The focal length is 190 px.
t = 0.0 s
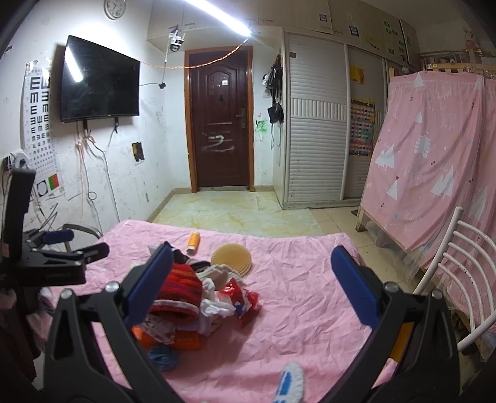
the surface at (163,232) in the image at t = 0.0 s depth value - 0.41m
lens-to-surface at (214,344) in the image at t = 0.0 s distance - 0.18m
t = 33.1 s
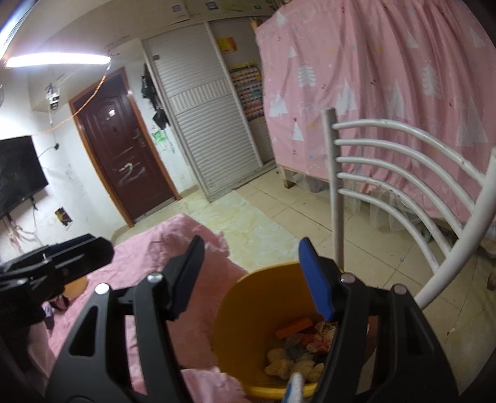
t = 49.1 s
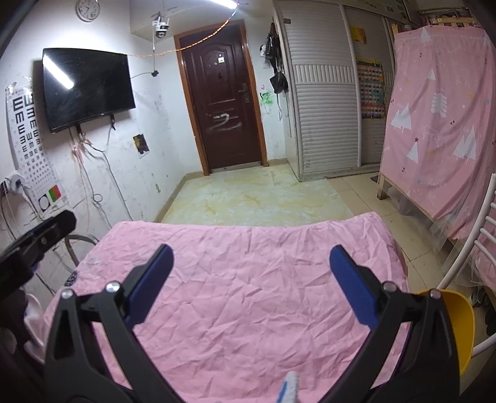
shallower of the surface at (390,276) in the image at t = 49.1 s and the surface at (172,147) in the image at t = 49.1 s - the surface at (390,276) in the image at t = 49.1 s
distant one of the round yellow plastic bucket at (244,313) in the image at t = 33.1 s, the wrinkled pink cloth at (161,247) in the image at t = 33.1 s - the round yellow plastic bucket
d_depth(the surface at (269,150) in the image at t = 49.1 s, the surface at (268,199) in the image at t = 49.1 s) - 0.68m
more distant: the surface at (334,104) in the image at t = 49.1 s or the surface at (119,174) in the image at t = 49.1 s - the surface at (334,104) in the image at t = 49.1 s
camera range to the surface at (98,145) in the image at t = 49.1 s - 0.99m
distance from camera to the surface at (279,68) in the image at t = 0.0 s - 1.62m
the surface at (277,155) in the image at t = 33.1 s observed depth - 1.65m
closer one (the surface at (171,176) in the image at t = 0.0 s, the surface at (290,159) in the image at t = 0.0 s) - the surface at (290,159) in the image at t = 0.0 s
